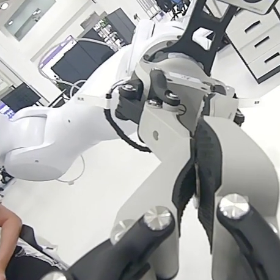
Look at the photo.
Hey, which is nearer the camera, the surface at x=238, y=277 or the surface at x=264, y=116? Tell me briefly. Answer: I'd say the surface at x=238, y=277.
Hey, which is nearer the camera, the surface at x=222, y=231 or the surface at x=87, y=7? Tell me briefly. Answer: I'd say the surface at x=222, y=231.
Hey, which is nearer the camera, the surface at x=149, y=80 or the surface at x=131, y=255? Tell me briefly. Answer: I'd say the surface at x=131, y=255.
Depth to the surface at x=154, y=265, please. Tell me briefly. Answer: The camera is 8.6 cm from the surface at x=154, y=265.
